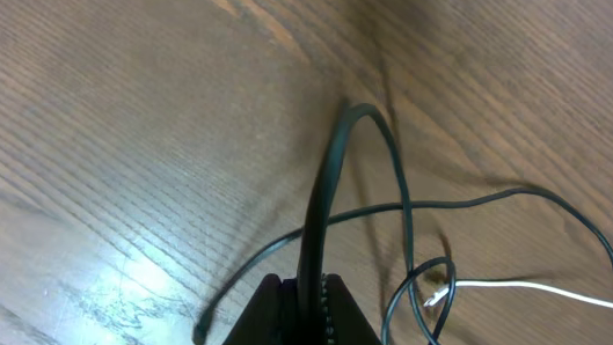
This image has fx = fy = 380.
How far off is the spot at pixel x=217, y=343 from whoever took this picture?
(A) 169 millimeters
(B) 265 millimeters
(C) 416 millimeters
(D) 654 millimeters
(B) 265 millimeters
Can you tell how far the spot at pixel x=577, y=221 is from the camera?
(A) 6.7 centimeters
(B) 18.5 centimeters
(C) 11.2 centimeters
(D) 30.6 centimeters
(D) 30.6 centimeters
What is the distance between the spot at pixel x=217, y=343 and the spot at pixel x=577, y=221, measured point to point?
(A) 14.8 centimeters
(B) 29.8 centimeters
(B) 29.8 centimeters
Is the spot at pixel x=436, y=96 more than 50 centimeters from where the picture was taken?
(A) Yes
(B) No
(B) No
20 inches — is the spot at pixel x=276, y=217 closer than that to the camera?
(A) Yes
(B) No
(A) Yes
